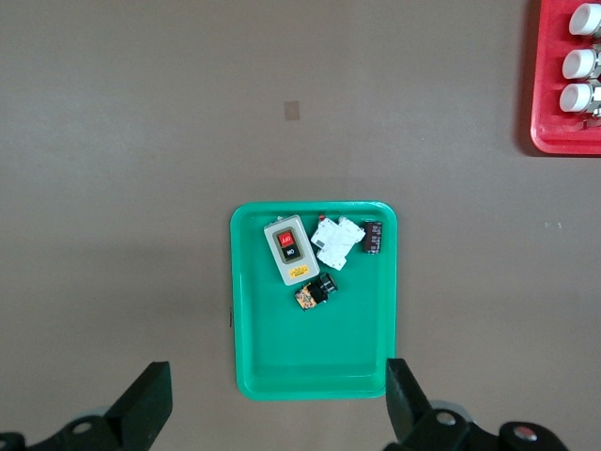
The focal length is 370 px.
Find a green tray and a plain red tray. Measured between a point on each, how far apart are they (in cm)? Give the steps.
Green tray: at (329, 351), depth ≈ 62.7 cm
Plain red tray: at (558, 132), depth ≈ 58.5 cm
Difference across the image ≈ 52.2 cm
Depth difference = 62.7 − 58.5 = 4.2 cm
Straight-line distance = √(difference across the image² + depth difference²) = √(52.2² + 4.2²) = 52.4 cm
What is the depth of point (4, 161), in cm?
57.8
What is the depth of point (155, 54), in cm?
56.0
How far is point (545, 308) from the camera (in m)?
0.62
